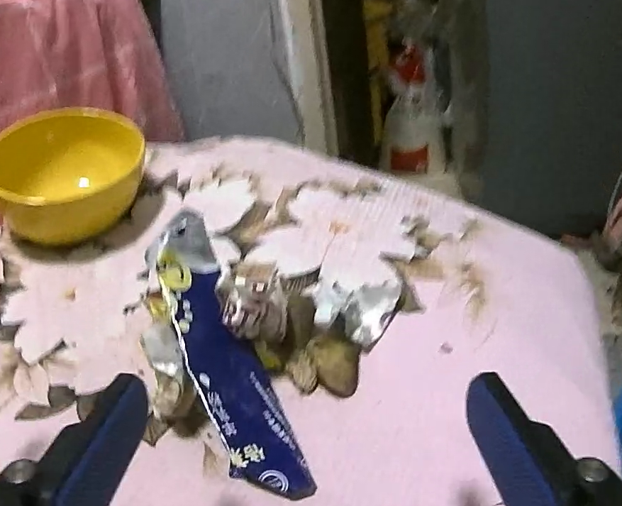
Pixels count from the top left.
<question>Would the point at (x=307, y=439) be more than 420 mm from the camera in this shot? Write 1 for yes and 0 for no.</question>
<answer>0</answer>
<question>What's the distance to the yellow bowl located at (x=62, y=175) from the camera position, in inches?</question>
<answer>13.8 in</answer>
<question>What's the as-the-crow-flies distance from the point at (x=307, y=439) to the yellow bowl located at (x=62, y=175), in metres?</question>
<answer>0.320 m</answer>
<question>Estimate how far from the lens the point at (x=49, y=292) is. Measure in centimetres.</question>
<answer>25.9 cm</answer>
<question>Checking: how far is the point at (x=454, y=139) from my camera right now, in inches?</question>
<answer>55.4 in</answer>
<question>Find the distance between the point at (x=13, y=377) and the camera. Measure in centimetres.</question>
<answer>19.5 cm</answer>
